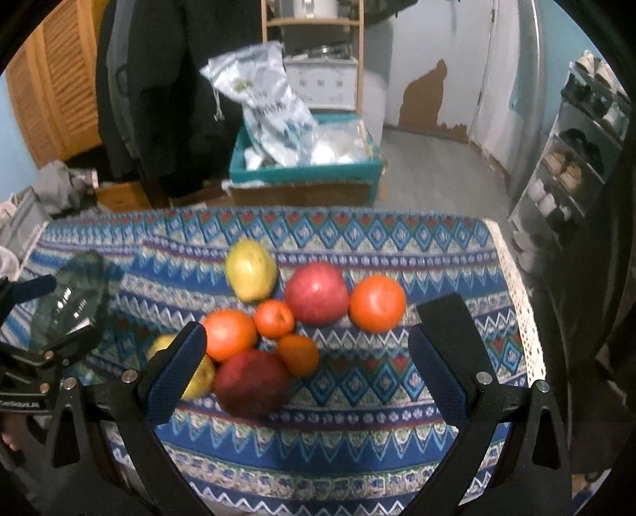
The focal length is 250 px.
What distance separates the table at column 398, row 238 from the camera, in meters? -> 0.345
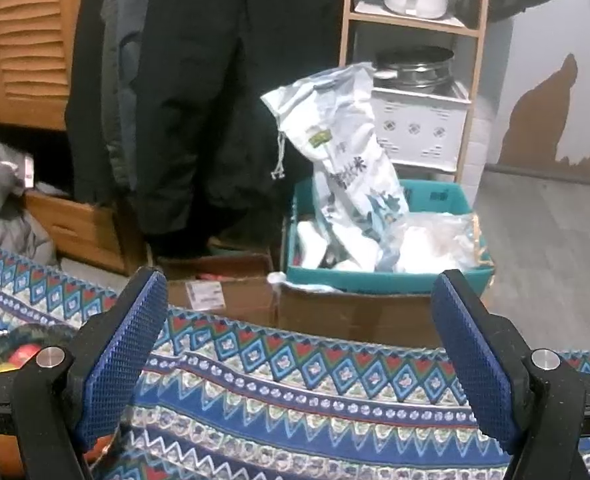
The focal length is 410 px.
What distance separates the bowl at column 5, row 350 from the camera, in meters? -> 0.430
